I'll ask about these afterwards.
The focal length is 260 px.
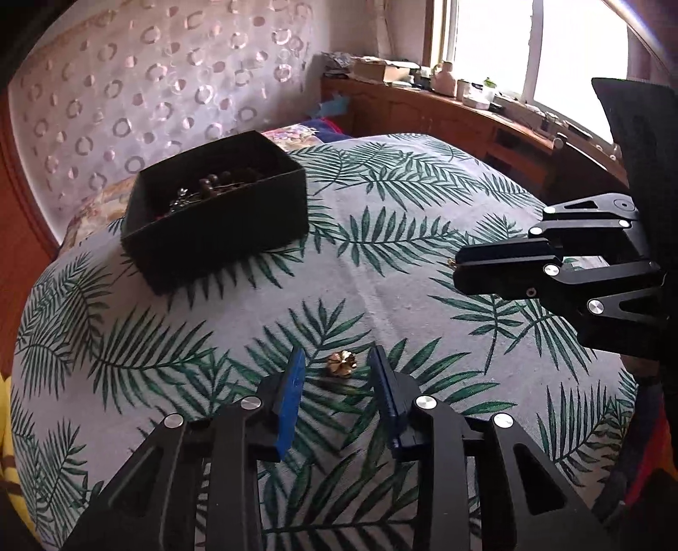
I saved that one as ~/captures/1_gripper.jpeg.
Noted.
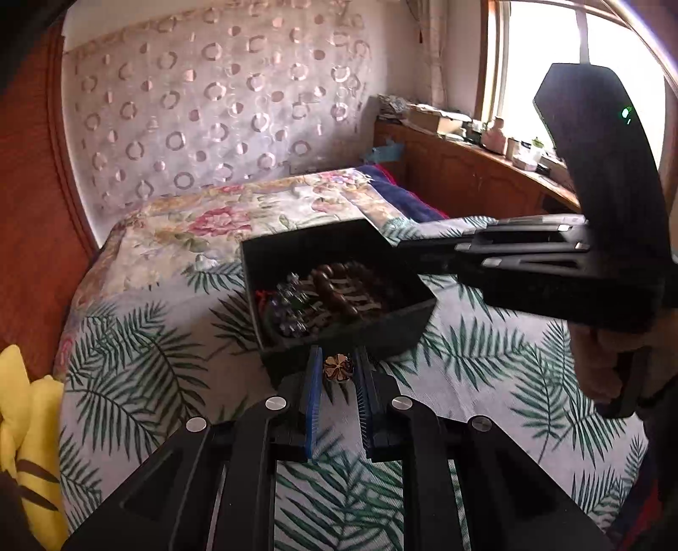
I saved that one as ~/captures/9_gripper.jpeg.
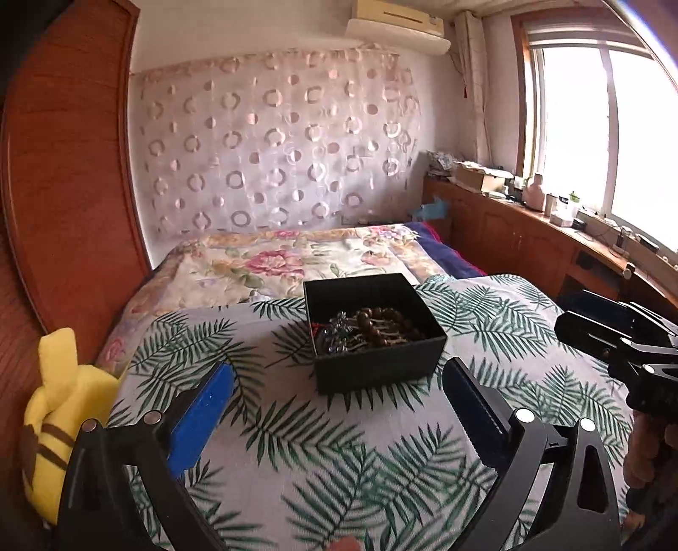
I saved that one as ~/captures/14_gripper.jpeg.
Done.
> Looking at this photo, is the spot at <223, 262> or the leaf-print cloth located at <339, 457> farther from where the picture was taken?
spot at <223, 262>
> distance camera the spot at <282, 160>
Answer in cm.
180.2
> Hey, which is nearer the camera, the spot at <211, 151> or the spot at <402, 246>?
spot at <402, 246>
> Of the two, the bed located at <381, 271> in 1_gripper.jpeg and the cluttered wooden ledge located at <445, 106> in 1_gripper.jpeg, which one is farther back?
cluttered wooden ledge
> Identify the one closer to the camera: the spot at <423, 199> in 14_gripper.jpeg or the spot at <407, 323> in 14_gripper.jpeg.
spot at <407, 323> in 14_gripper.jpeg
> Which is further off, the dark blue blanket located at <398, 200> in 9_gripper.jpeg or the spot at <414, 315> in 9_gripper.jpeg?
dark blue blanket located at <398, 200> in 9_gripper.jpeg
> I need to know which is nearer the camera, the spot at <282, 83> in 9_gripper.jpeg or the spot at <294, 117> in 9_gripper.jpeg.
spot at <282, 83> in 9_gripper.jpeg
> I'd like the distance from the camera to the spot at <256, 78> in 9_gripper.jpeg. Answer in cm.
132.2
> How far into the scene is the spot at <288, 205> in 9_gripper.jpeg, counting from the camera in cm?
105.0
